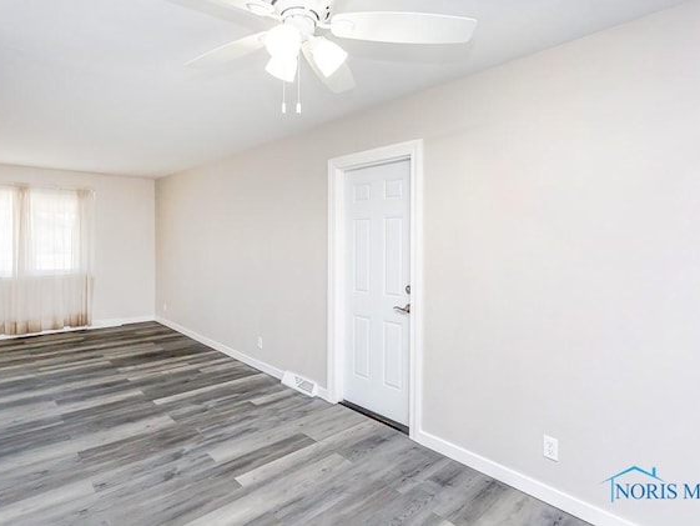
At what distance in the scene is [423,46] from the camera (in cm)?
225

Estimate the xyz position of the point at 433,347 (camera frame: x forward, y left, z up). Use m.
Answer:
(2.84, -0.58, -0.59)

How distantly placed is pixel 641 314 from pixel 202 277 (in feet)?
16.6

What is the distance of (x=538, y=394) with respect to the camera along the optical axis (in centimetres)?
233

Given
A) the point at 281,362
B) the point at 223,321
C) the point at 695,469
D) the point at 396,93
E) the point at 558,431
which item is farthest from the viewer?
the point at 223,321

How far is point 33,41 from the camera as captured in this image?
215 cm

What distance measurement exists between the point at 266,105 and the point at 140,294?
199 inches

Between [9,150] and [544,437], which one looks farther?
[9,150]

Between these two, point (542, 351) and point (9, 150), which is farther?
point (9, 150)

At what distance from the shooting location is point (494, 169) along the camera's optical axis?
8.20 ft

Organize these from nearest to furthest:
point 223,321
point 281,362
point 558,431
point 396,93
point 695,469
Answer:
point 695,469 < point 558,431 < point 396,93 < point 281,362 < point 223,321

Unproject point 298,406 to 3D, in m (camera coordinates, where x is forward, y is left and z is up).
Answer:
(3.54, 0.45, -1.25)

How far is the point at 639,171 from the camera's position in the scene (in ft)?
6.45

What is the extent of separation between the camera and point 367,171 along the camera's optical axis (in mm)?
3390

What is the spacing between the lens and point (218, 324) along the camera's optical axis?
531 centimetres

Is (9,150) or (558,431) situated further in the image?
(9,150)

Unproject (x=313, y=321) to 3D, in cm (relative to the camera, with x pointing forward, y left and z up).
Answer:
(385, 34, -56)

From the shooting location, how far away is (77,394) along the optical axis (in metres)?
3.73

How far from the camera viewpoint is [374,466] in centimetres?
262

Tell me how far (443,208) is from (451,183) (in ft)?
0.56

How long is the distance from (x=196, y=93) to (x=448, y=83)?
5.84 ft

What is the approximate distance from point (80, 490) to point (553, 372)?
2.77 m

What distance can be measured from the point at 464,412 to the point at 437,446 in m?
0.35
